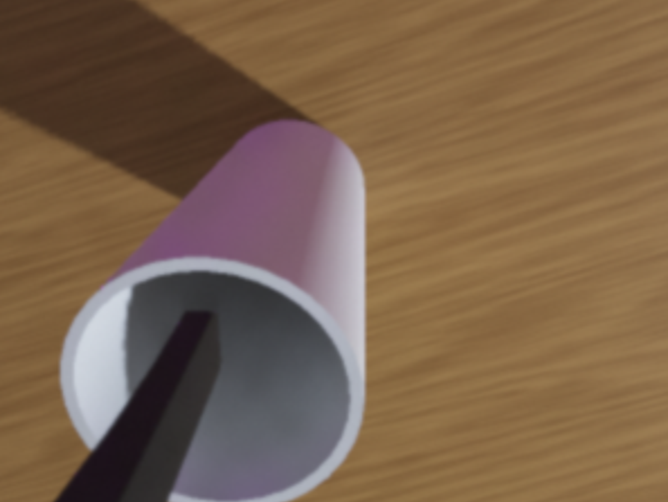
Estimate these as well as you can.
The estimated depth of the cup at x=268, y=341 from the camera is 27.8 cm.
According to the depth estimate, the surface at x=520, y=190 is 30.3 cm from the camera.
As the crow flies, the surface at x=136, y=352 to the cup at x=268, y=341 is 4.5 cm.
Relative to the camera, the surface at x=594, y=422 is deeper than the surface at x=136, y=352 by 9.8 cm.
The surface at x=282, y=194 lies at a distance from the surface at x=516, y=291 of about 11.7 cm.
